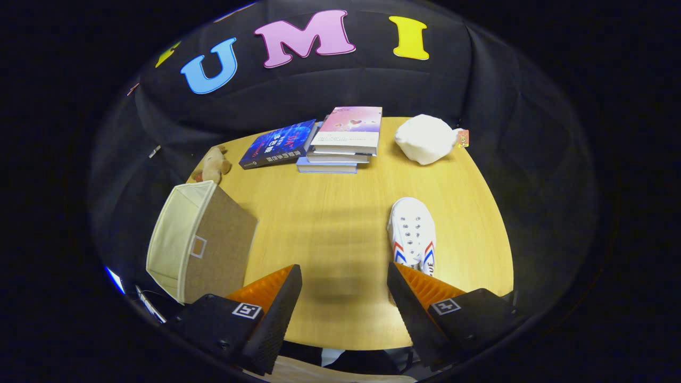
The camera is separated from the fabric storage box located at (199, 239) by 21 centimetres.
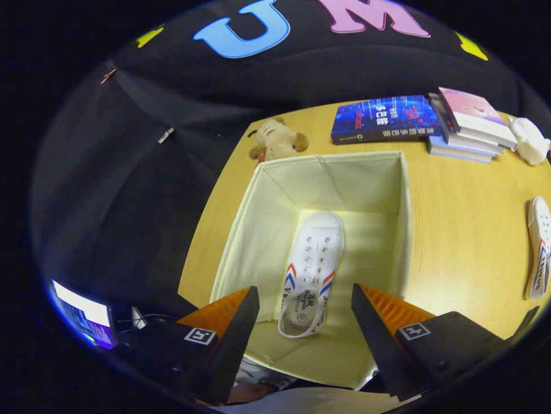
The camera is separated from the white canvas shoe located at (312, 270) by 30 centimetres.
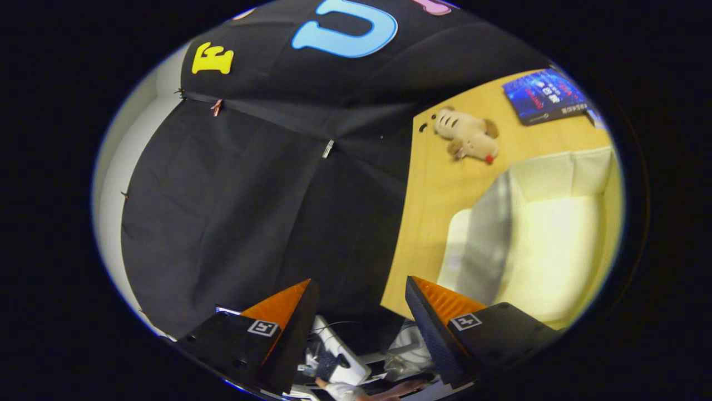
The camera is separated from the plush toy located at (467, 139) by 36 centimetres.
